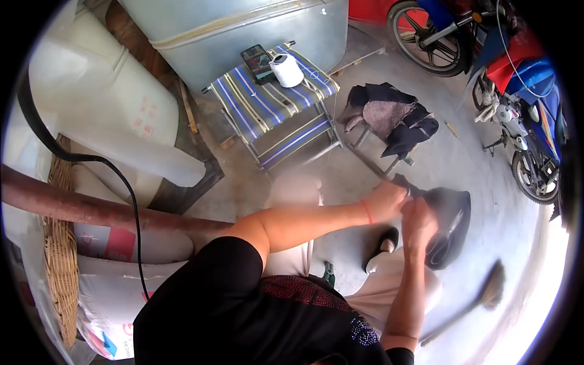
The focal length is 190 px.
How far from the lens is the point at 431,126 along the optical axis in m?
0.493

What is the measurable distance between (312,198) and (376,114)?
1.333 ft

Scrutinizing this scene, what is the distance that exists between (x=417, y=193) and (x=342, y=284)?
0.573 meters

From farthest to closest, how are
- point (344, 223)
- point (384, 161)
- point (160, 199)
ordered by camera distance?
point (160, 199) → point (384, 161) → point (344, 223)

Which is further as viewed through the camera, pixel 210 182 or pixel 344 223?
pixel 210 182

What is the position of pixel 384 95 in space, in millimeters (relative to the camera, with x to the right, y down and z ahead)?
(321, -302, 512)

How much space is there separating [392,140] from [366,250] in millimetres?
457

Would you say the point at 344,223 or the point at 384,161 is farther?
the point at 384,161

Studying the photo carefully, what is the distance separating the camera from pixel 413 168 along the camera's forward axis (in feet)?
2.398

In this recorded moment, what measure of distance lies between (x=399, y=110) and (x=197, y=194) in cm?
96.0

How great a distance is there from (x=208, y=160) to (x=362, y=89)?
0.796 meters

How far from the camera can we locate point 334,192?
0.794m

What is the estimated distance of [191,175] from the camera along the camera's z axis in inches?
27.67

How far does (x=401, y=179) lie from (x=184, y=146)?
3.285 feet

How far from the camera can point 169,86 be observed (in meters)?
1.022

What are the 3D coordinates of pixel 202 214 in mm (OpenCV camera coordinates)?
(-414, 137, 834)

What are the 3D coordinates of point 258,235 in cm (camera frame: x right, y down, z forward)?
(-4.4, 7.3, 27.0)

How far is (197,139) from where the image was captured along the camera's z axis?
3.081ft

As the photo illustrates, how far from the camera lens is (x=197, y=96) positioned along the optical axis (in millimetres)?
957

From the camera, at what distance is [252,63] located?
51.9 centimetres

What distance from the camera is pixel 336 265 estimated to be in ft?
2.376

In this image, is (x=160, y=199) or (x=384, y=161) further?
(x=160, y=199)

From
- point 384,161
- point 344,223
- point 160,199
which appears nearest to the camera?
point 344,223
